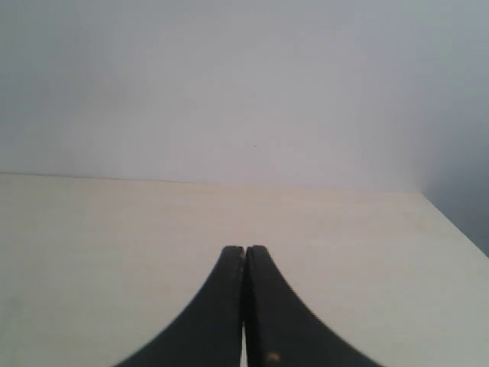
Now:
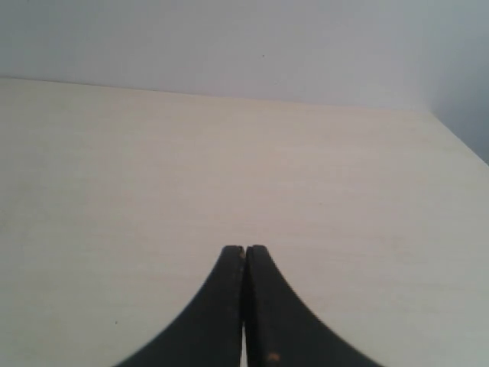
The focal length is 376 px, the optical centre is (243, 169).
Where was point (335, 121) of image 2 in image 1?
[336, 209]
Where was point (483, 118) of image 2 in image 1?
[483, 199]
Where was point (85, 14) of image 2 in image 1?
[95, 120]
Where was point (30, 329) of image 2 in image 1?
out of view
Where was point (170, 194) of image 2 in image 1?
[173, 305]
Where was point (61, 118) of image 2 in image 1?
[68, 221]
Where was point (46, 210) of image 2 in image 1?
[49, 331]
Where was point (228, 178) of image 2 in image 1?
hidden
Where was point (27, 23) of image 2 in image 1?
[40, 129]
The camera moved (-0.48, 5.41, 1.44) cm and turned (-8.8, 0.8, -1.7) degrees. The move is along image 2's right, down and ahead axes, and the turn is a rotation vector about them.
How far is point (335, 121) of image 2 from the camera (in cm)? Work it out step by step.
Match in image 1: (336, 209)
Lens distortion: small
With the camera's turn undone = (336, 209) rotated by (8.8, -0.8, 1.7) degrees = (330, 154)
Disparity in y = 154 - 121 = 33 px
Pixels from centre = 154 - 169 = -15 px
Depth = (focal length * move down - pixels from centre * move ahead) / disparity = (376 * 5.41 - (-15) * 1.44) / 33 = (2034.16 - (-21.6)) / 33 = 2055.76 / 33 = 62.3 cm
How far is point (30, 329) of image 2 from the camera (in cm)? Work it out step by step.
Match in image 1: out of view, so can't triangulate
Estimated depth ≈ 27.5 cm
